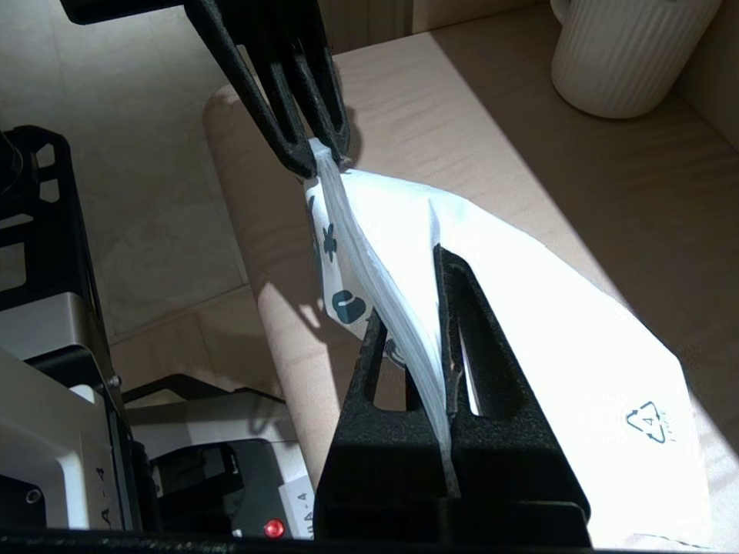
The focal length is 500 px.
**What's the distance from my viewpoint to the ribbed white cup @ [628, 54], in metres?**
0.324m.

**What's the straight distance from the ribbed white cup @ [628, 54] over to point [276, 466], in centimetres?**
66.1cm.

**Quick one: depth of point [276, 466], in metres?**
0.728m.

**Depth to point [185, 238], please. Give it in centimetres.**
125.2cm.

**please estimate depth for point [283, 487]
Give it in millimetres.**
718mm.

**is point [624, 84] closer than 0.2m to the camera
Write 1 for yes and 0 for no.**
0

